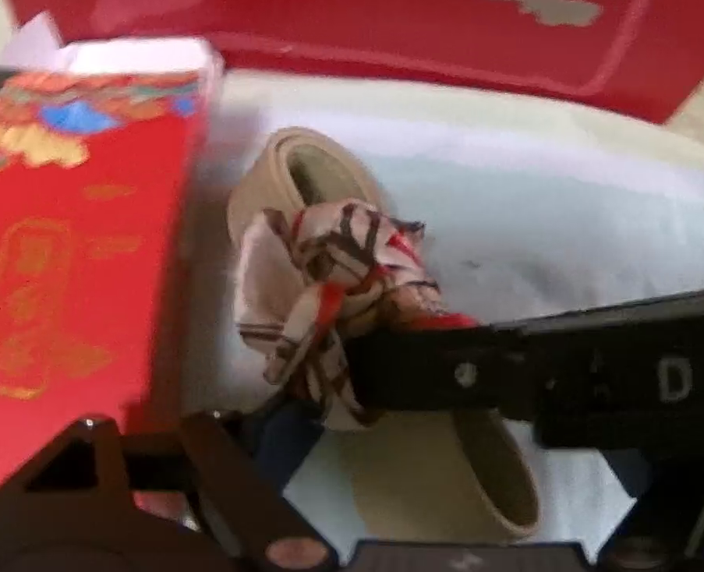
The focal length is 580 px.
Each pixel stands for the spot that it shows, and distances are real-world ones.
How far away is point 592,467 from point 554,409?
0.111 meters

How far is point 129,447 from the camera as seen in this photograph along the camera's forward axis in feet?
0.318

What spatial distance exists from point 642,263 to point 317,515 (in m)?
0.154

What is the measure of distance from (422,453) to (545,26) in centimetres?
15.1

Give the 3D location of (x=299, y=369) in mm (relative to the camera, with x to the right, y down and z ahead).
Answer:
(-12, 19, 135)

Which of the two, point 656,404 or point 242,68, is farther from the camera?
point 242,68

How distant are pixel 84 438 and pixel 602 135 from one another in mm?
220

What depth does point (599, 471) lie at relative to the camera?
177 mm

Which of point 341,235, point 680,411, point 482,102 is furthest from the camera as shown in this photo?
point 482,102

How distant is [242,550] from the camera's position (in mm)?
65

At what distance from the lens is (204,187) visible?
0.647ft

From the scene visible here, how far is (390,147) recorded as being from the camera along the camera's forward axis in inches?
8.34

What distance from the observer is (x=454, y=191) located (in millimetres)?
210

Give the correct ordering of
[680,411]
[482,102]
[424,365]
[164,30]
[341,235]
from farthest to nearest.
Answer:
1. [482,102]
2. [164,30]
3. [341,235]
4. [424,365]
5. [680,411]

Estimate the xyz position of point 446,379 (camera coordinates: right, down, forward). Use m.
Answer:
(0.018, 0.018, 0.112)

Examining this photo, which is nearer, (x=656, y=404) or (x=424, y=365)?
(x=656, y=404)

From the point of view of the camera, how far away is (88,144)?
0.154 meters

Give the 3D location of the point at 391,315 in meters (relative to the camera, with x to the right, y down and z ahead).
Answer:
(0.009, 0.007, 0.137)

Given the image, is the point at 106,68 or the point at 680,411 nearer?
the point at 680,411

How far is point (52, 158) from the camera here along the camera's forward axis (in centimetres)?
15.1

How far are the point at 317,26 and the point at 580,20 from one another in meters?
0.094

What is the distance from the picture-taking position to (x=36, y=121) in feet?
0.507

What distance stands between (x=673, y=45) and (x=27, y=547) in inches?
9.33
